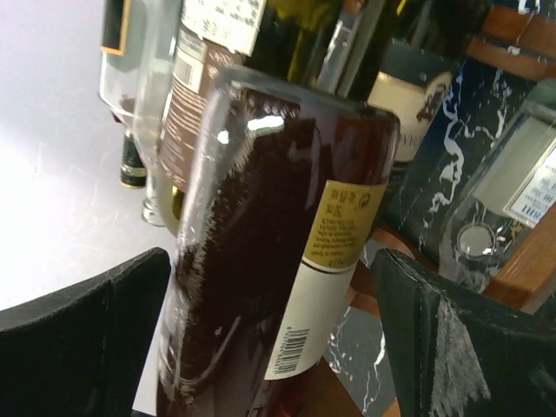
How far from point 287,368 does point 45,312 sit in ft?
0.314

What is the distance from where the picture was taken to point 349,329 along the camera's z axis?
48.3 centimetres

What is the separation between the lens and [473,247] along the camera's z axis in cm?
34.6

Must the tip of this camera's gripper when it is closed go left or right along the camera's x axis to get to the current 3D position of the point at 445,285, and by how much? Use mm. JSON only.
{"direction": "right", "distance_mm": 47}

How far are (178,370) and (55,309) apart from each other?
2.74 inches

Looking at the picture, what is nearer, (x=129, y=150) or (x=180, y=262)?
(x=180, y=262)

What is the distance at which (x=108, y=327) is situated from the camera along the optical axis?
0.100 metres

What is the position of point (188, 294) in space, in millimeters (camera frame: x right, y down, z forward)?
(-31, 29, 129)

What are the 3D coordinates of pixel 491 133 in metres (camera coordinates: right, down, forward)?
(0.207, -0.073, 0.357)

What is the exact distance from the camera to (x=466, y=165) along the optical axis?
37.4cm

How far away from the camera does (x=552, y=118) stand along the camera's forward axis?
24.8 cm

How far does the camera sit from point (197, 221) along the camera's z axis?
12.0cm

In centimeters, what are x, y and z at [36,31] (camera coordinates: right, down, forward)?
(-32.5, -23.8, 51.6)

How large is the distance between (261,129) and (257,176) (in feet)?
0.045

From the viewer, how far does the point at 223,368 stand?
0.139 metres

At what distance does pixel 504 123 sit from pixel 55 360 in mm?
391

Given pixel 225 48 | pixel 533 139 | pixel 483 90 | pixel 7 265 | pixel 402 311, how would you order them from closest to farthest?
pixel 402 311 → pixel 225 48 → pixel 533 139 → pixel 483 90 → pixel 7 265

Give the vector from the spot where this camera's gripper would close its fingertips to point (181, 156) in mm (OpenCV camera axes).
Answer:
(-48, -46, 51)

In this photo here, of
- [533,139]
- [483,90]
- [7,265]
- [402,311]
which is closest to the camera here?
[402,311]

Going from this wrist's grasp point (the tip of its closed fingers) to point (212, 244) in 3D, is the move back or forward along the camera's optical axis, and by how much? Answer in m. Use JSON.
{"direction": "back", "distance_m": 0.030}

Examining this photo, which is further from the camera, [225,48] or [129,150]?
[129,150]

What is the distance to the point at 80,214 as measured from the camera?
22.98 inches

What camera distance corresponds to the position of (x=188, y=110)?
19.0 cm

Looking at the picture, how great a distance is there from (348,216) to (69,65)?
22.39 inches

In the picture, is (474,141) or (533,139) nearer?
(533,139)

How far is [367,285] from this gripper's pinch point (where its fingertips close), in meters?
0.172
